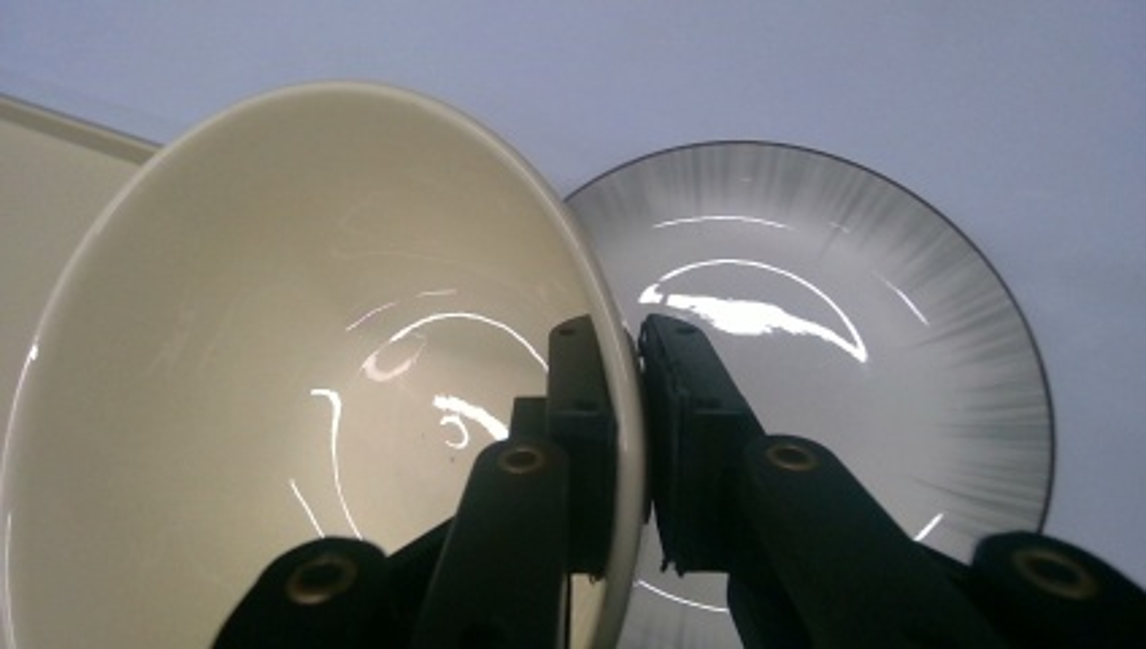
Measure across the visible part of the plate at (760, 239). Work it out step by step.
Actual size ≈ 17.4 cm
Edges: (635, 162), (1050, 465)
Apparent size = √((1050 − 635)² + (465 − 162)²) = 514 px
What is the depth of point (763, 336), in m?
0.220
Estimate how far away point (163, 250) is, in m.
0.110
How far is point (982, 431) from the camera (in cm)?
19.4
